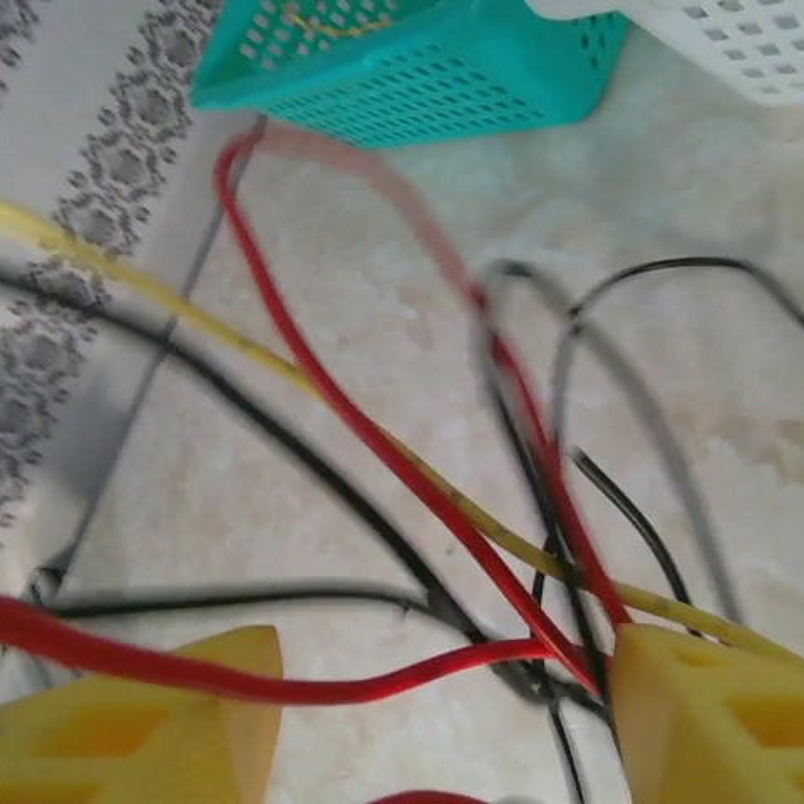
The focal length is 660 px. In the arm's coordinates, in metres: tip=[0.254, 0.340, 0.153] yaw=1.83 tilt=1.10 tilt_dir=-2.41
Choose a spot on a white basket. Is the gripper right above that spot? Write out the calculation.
White basket: at (784, 51)
Going straight down, the gripper lands at: (773, 697)
Gap right in the picture: about 0.059 m
Gap up in the picture: about 0.176 m
Picture right, in the arm's axes = (cos(yaw), sin(yaw)) = (cos(1.83), sin(1.83)) = (-0.256, 0.967)
Picture up, in the arm's axes = (-sin(yaw), cos(yaw)) = (-0.967, -0.256)
Move = gap right * picture right + gap up * picture up = 0.059 * (-0.256, 0.967) + 0.176 * (-0.967, -0.256) = (-0.185, 0.012) m
Target = tip + move = (0.254, 0.340) + (-0.185, 0.012) = (0.069, 0.352) m
Length of the move = sqrt((-0.185)^2 + 0.012^2) = 0.185 m
Lined up (within 0.02 m)? 0.185 >= 0.02, so no
